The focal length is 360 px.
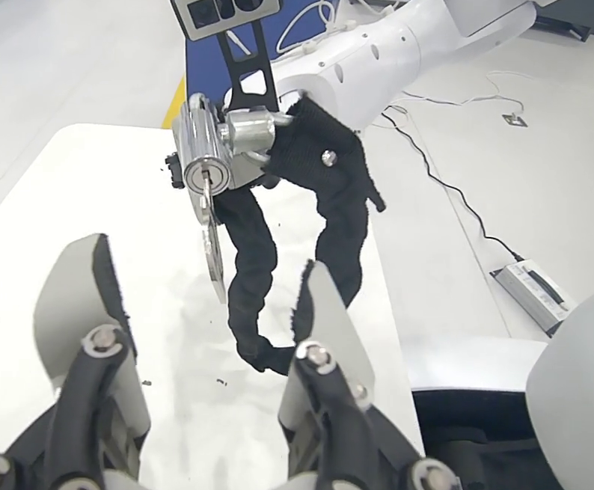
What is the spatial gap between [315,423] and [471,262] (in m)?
1.594

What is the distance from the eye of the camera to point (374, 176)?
1833 millimetres

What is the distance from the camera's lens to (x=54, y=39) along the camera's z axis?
2443 mm

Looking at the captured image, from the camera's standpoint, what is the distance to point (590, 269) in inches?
65.45

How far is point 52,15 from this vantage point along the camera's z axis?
2766 mm

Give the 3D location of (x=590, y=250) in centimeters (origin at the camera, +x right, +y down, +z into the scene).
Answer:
(123.9, 2.5, 175.2)

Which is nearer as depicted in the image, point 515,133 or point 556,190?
point 556,190

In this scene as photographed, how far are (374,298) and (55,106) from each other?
215.8cm

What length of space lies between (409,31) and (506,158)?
199.2 centimetres

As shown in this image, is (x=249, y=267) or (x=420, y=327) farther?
(x=420, y=327)

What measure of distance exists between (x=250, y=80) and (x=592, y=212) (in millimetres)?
2182

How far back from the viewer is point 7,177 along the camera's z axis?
138.1 cm

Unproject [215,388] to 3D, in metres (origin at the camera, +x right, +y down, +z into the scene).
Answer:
(-0.084, 0.154, 0.367)

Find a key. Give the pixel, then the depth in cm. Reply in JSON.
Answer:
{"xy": [206, 200], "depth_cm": 13.5}

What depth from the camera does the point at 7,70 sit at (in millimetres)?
2034

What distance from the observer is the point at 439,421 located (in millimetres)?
768

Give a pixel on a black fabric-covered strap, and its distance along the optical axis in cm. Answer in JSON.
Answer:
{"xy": [331, 197], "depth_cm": 17.3}

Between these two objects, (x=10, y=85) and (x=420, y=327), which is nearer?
(x=420, y=327)

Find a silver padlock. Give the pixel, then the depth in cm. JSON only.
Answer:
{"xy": [203, 146], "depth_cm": 13.0}

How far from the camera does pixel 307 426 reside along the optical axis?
0.081 m
